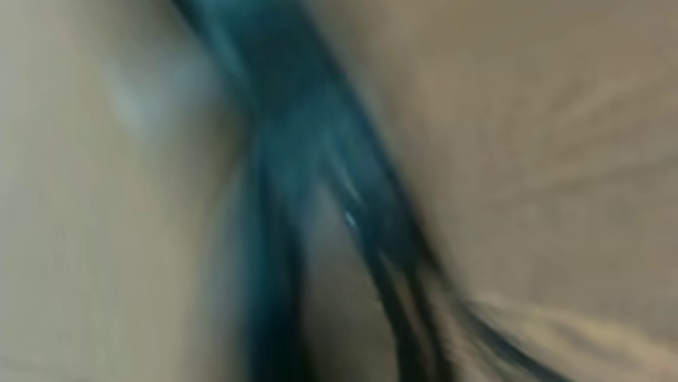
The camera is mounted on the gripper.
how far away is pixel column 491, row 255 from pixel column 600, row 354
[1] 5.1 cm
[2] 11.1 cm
2
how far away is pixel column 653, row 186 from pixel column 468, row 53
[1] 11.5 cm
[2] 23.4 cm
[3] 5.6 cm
2
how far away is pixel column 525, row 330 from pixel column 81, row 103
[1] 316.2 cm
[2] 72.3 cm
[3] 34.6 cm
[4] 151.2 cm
2
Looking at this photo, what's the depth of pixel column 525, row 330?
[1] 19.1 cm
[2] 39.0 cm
2
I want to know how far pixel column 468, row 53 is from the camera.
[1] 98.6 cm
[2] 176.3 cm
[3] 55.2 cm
3
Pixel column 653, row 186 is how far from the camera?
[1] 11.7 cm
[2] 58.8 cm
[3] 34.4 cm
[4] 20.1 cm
3
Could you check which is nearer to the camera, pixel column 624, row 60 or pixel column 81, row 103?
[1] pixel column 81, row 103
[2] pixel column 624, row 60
2
